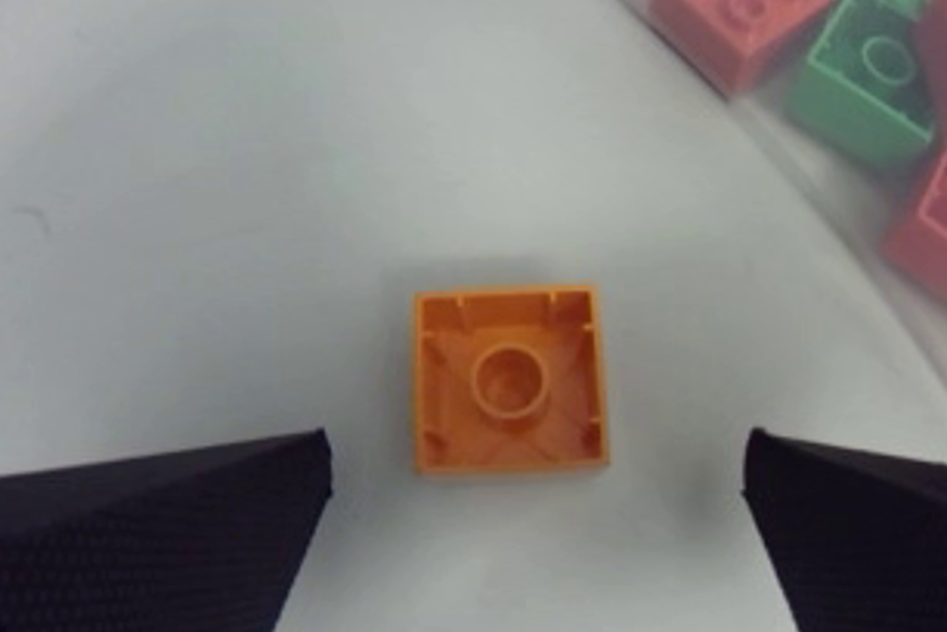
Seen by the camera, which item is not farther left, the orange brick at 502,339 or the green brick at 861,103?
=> The green brick
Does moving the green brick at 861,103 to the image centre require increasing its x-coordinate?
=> No
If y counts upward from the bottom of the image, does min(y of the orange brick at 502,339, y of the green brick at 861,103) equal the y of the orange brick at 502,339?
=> Yes
